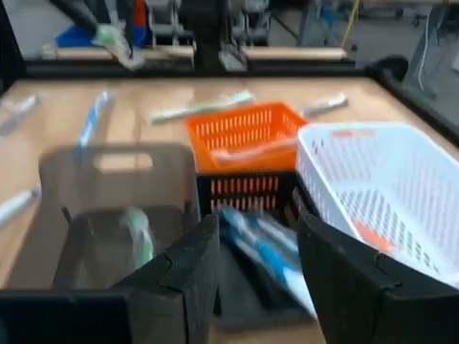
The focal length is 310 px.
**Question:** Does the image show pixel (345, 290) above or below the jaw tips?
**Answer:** below

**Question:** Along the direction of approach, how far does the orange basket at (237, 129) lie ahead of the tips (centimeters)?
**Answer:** 32.9 centimeters

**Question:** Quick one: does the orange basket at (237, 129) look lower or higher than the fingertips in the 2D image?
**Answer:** higher

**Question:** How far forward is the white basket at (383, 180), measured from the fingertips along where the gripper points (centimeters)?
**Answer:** 26.6 centimeters

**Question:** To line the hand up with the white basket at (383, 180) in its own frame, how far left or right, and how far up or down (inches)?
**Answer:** 7.3 inches right; 3.5 inches down

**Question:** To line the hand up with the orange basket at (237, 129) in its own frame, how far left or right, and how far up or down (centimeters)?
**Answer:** 0.3 centimeters right; 3.8 centimeters down

